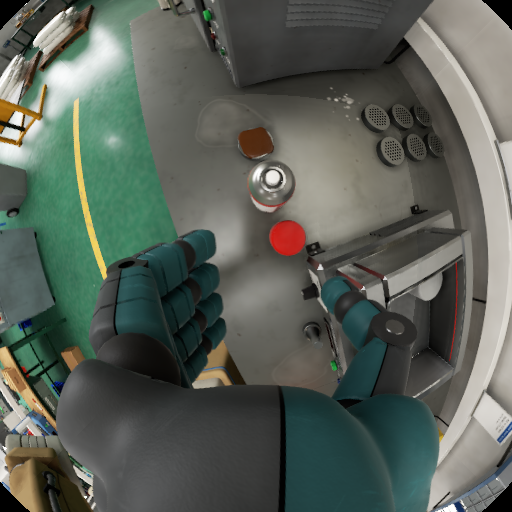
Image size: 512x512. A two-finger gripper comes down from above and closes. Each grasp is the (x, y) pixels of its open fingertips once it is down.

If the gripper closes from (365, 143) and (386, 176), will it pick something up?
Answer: No

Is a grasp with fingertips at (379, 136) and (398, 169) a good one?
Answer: Yes

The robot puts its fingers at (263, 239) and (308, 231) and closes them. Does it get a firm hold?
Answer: Yes

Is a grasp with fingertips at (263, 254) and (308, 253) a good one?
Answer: No

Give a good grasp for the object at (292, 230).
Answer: [[263, 242], [308, 231]]

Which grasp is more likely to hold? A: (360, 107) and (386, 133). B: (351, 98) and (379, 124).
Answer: A

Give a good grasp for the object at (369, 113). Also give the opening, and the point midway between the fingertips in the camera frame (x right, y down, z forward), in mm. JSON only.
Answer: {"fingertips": [[360, 106], [386, 133]], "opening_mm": 90, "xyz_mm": [281, -324, 358]}

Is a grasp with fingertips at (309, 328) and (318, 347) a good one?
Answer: Yes

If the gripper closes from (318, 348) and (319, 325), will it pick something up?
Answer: Yes

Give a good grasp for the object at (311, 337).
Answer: [[301, 343], [327, 328]]

